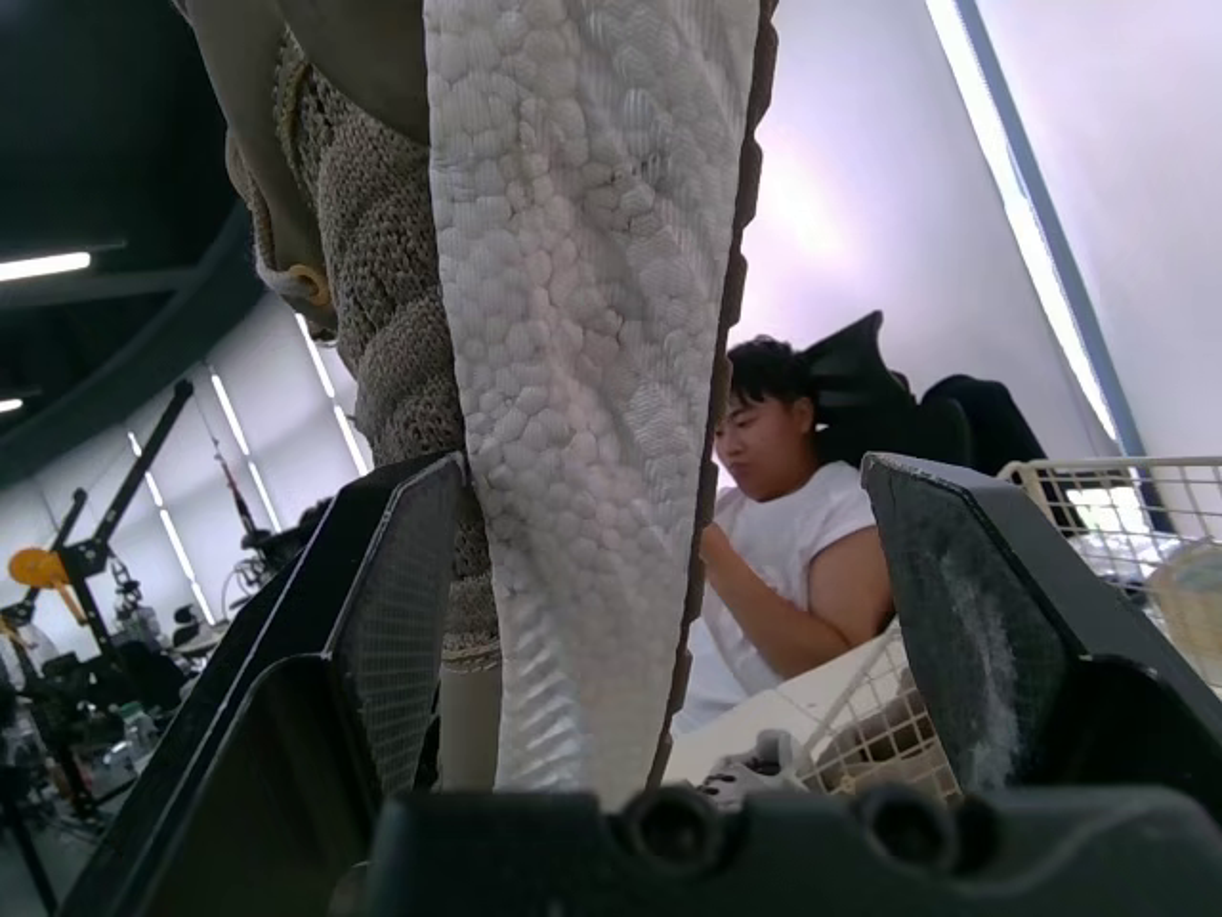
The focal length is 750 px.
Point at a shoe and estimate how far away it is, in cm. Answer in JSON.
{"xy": [778, 753], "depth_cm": 52.1}
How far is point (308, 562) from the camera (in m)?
0.070
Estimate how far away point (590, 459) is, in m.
0.105
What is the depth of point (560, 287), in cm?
10.0
